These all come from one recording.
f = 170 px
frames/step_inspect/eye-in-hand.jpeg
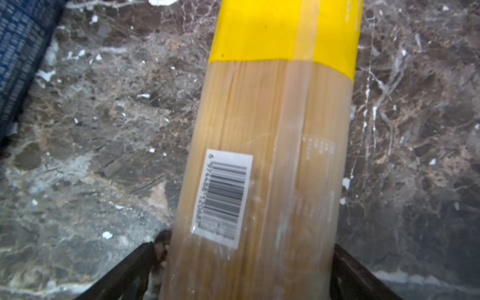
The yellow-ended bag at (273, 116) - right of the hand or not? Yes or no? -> yes
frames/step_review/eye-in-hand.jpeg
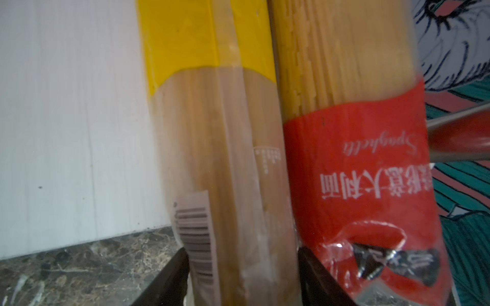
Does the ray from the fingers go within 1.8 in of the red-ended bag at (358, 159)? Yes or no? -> no
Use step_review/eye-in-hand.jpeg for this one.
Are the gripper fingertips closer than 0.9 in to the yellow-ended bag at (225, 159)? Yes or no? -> no
